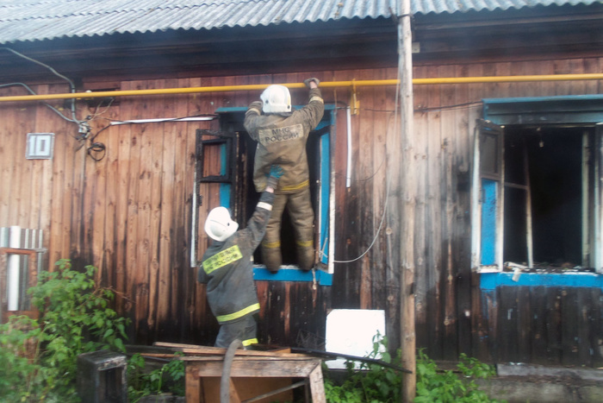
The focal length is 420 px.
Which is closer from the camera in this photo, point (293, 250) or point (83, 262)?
point (83, 262)

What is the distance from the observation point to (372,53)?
4.54m

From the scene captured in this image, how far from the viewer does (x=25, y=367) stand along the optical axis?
3676 mm

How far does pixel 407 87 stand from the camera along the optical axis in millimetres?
3561

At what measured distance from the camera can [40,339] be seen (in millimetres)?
3877

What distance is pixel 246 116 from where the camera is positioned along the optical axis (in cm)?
427

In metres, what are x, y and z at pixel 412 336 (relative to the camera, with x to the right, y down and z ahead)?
(0.93, 1.14, 3.55)

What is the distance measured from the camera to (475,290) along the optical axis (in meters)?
4.30

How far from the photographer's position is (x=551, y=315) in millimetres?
4191

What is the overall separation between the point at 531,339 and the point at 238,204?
11.0 ft

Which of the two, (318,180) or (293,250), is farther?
(293,250)

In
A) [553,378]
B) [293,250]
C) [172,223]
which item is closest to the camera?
[553,378]

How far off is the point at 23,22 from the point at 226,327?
5.27 m

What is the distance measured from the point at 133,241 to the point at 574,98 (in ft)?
16.2

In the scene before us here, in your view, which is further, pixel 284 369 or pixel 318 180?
pixel 318 180

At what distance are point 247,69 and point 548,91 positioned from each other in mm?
3231

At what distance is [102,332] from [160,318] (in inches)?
25.8

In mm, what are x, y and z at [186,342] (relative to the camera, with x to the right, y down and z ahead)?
(-1298, 1585, 4758)

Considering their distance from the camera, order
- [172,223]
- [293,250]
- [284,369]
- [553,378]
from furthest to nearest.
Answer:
[293,250] → [172,223] → [553,378] → [284,369]

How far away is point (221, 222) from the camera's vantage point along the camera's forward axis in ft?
12.8

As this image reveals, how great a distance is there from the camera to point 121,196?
16.4 ft

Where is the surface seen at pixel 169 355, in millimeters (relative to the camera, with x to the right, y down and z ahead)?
(-1269, 1471, 4043)

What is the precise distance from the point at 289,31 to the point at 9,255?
371cm
